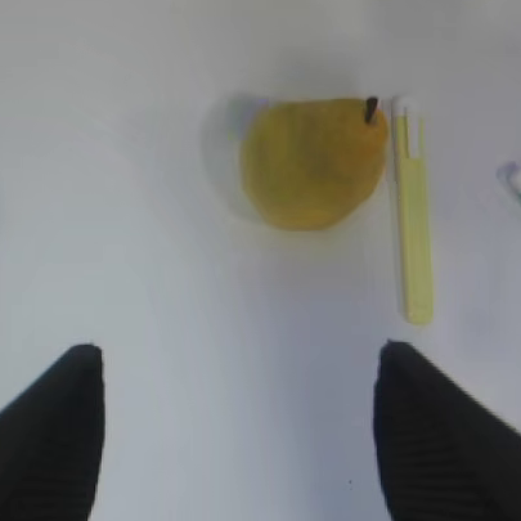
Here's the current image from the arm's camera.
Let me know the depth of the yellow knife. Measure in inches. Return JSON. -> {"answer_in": 14.1}
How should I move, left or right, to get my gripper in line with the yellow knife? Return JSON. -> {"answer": "right"}
